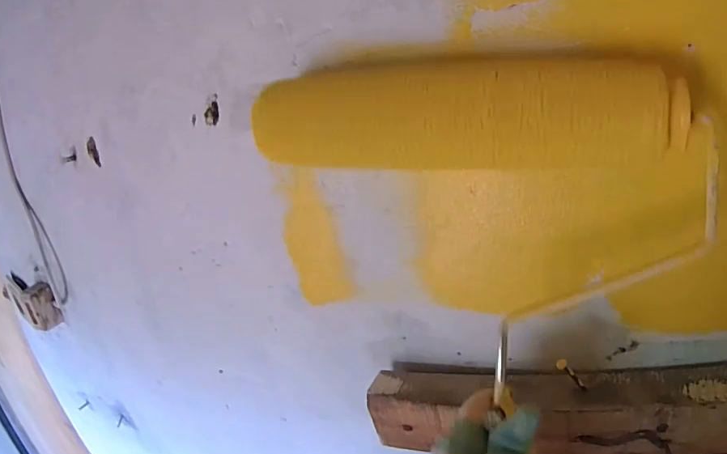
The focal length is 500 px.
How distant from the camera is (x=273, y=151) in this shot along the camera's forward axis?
287 mm

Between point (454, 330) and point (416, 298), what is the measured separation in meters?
0.035

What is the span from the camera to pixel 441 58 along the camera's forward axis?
0.841ft

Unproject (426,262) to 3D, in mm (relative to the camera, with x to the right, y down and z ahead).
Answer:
(42, 24, 333)

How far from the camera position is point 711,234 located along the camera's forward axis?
0.662 feet

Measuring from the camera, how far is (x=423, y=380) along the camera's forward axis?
353 millimetres

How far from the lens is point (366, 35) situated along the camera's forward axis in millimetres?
291

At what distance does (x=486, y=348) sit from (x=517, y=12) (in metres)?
0.226

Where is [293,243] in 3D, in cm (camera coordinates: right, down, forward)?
(-5.3, 1.3, 38.0)

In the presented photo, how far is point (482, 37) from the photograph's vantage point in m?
0.259

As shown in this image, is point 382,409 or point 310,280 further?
point 310,280

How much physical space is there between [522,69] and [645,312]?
6.97 inches

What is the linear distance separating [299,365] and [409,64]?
288 mm

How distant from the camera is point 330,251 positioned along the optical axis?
0.366 metres

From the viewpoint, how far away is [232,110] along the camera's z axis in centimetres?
36.2

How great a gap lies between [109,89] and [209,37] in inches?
5.91

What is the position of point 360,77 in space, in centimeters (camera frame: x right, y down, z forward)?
(-0.3, -7.9, 25.8)

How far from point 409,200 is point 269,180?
0.368ft

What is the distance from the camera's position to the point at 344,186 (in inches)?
13.33
